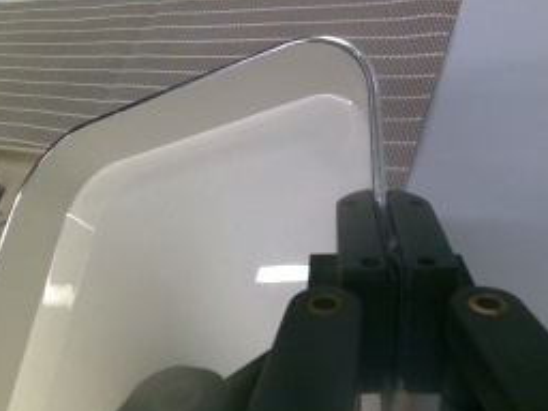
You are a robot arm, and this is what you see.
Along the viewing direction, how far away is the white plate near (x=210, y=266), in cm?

20.2 centimetres

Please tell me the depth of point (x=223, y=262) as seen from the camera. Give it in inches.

7.8 inches

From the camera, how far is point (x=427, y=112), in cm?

20.3 centimetres

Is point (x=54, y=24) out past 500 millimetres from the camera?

no

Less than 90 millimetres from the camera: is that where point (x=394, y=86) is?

no

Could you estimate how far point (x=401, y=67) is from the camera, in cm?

22.1 centimetres

